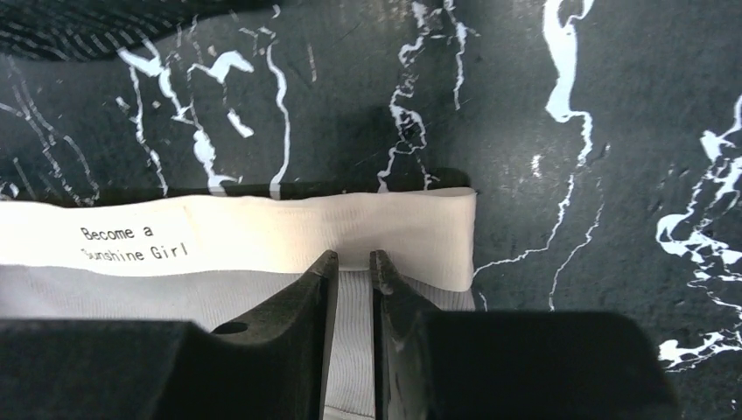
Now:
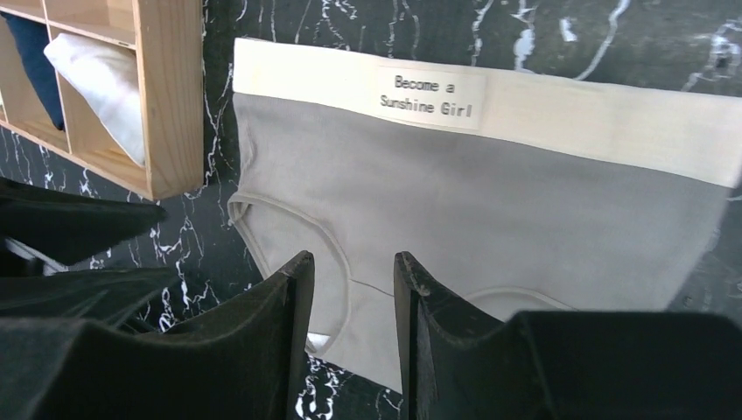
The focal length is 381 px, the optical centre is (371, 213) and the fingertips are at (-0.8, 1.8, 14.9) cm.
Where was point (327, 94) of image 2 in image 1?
[25, 255]
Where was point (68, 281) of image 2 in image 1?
out of view
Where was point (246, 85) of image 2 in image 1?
out of view
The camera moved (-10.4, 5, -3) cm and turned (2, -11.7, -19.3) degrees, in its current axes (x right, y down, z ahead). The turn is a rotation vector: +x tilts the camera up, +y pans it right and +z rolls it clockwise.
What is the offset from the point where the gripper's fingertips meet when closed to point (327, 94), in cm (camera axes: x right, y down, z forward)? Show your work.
Same point in image 1: (25, 255)
Lens distortion: small
With the camera's turn undone = (25, 255) rotated by (-2, 11.7, 19.3) degrees = (148, 173)
Parallax in x = 148 - 327 = -179 px
Pixels from centre = 148 - 371 = -223 px
Depth = (focal length * move right - pixels from centre * move ahead) / parallax = (381 * (-10.4) - (-223) * (-3)) / (-179) = (-3962.4 - 669) / (-179) = -4631.4 / (-179) = 25.9 cm
Right of the camera = (x - centre x) * depth / focal length = (327 - 371) * 25.9 / 381 = -3.0 cm
Down from the camera = (y - centre y) * depth / focal length = (94 - 213) * 25.9 / 381 = -8.1 cm
Offset = (right, down, depth) - fingertips = (-3.0, -8.1, 25.9) - (-0.8, 1.8, 14.9) = (-2.2, -9.9, 11.0) cm
Between the fingers? no
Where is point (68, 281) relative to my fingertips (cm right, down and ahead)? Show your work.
Same point in image 1: out of view, so can't triangulate
Depth: about 20.0 cm
Right of the camera: about -16.2 cm
Down from the camera: about 3.6 cm
Offset = (right, down, depth) - fingertips = (-16.2, 3.6, 20.0) - (-0.8, 1.8, 14.9) = (-15.4, 1.8, 5.1) cm
Between the fingers? no
